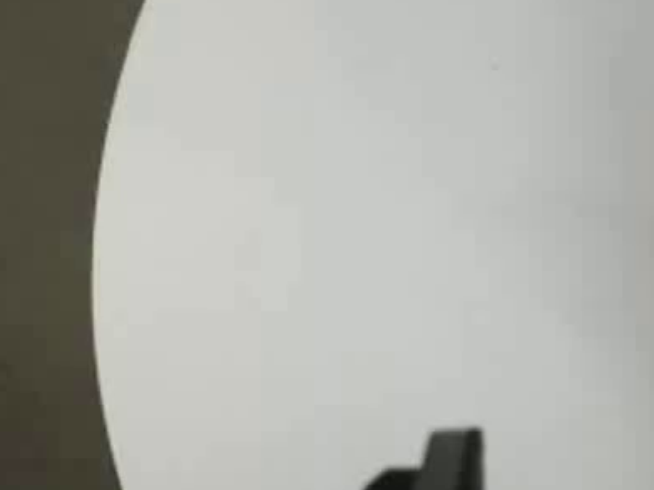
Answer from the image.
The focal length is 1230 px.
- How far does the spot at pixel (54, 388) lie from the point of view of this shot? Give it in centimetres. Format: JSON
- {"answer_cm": 175.2}
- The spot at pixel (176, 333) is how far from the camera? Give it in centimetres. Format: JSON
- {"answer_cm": 67.0}
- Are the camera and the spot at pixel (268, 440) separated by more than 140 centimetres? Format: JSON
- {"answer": false}
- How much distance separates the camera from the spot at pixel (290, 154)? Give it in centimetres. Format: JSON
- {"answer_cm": 60.6}
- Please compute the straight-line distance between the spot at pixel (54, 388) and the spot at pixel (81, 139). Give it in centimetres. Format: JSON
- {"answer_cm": 36.4}
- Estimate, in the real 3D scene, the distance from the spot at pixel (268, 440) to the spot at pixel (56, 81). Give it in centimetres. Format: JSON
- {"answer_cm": 98.6}
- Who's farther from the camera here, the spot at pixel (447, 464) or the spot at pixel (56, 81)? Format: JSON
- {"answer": "spot at pixel (56, 81)"}
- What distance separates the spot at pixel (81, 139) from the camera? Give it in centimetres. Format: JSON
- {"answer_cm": 159.7}
